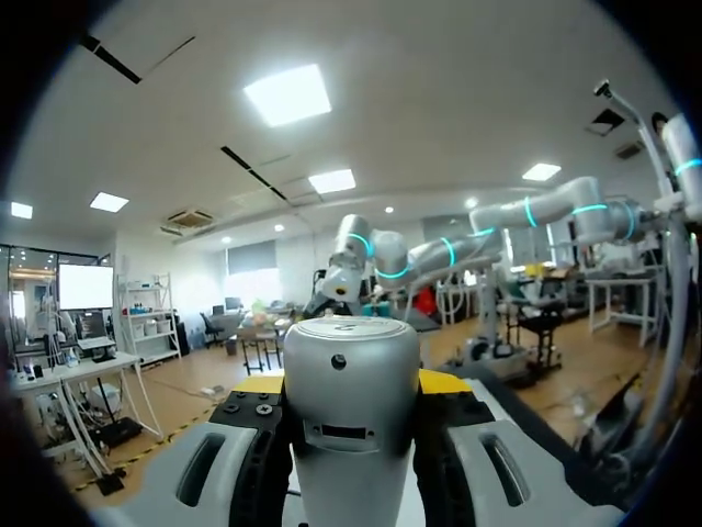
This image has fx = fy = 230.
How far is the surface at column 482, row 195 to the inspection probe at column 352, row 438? About 4.91 m, straight-line.
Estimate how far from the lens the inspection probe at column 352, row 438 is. It's 0.07 m away.
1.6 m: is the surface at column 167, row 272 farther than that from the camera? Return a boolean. true
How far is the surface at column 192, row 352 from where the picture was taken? The surface at column 192, row 352 sits about 3.92 m away.
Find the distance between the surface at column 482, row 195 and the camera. Estimated at 3.99 m.
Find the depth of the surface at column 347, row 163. It's 2.75 m away.
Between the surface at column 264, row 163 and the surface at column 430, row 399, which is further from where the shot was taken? It's the surface at column 264, row 163.
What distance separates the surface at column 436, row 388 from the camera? Its depth is about 0.08 m.
